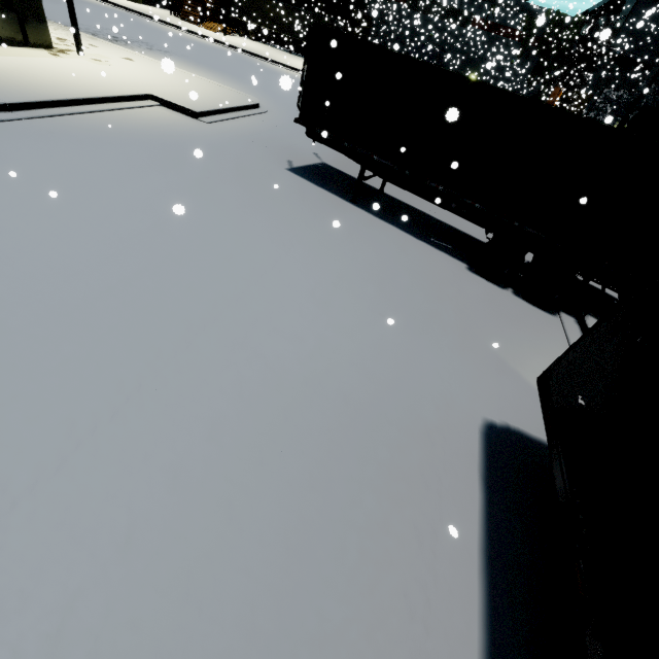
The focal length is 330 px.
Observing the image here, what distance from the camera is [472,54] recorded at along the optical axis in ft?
143

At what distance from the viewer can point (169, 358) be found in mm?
4441

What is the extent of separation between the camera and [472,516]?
3900 mm

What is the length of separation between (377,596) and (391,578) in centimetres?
23

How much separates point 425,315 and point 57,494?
6.04 m

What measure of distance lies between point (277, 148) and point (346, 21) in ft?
131

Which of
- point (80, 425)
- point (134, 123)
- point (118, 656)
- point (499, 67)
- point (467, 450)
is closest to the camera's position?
point (118, 656)

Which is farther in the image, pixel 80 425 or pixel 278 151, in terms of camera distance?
pixel 278 151

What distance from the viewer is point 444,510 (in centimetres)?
386

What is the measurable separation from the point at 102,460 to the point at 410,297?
19.1ft

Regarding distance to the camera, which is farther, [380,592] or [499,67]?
[499,67]

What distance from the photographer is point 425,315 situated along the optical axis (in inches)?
263

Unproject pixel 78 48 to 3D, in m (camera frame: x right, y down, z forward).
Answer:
(-10.27, -11.49, 13.49)

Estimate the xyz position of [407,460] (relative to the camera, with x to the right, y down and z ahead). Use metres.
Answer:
(0.99, 1.68, 4.21)

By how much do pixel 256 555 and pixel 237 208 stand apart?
7206mm

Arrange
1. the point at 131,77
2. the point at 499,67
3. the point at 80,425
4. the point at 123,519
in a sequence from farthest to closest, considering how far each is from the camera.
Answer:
the point at 499,67
the point at 131,77
the point at 80,425
the point at 123,519

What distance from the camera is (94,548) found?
287 cm

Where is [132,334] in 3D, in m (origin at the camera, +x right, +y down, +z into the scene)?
(-2.74, 0.06, 4.58)

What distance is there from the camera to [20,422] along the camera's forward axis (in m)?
3.44

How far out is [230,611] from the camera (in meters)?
2.79

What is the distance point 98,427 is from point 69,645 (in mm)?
1805

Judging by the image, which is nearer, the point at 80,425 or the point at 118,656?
the point at 118,656

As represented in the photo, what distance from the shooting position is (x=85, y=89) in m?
10.8
